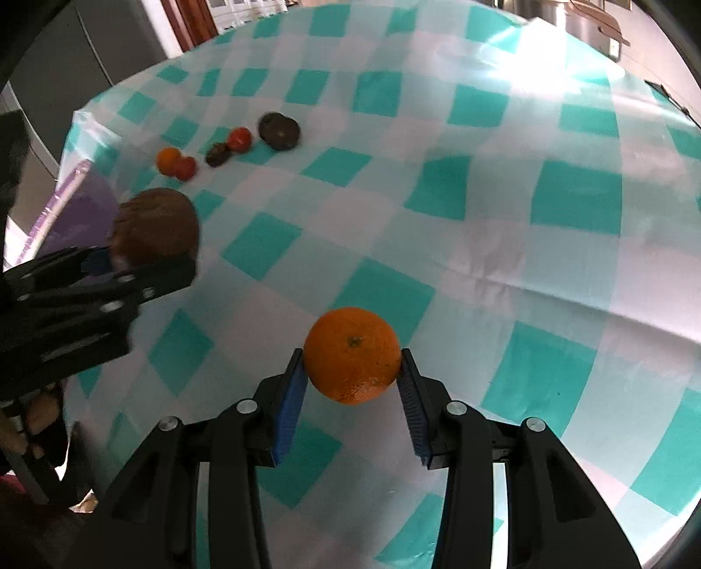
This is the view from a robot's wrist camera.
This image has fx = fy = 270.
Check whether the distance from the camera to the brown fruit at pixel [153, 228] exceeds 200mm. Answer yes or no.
no

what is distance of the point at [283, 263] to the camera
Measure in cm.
20.7

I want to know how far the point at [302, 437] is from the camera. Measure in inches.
5.8

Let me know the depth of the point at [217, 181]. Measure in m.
0.284

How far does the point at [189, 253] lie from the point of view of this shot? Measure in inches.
5.3

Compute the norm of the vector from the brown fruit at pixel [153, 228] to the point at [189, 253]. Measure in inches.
1.1

